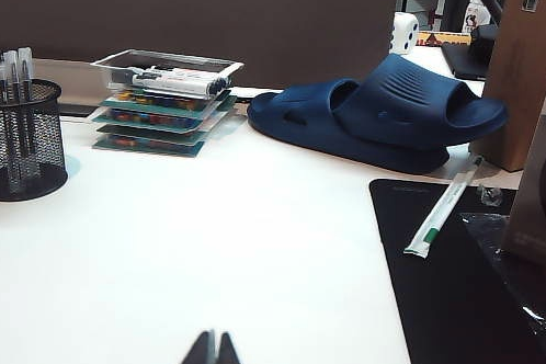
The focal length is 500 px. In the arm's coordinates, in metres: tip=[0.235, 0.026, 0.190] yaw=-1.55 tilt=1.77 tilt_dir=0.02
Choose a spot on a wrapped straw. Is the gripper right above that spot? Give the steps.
Wrapped straw: at (442, 213)
Where the gripper would land: below the picture
Offset right in the picture ≈ 0.179 m
Offset up in the picture ≈ 0.350 m
Picture right, in the arm's axes = (cos(yaw), sin(yaw)) = (cos(-1.55), sin(-1.55)) = (0.021, -1.000)
Picture up, in the arm's axes = (-sin(yaw), cos(yaw)) = (1.000, 0.021)
Move = offset right × picture right + offset up × picture up = 0.179 × (0.021, -1.000) + 0.350 × (1.000, 0.021) = (0.354, -0.172) m
New position = tip + move = (0.235, 0.026) + (0.354, -0.172) = (0.589, -0.146) m
Distance to move = √(0.354² + (-0.172)²) = 0.394 m
Lined up (within 0.02 m)? 0.394 ≥ 0.02, so no
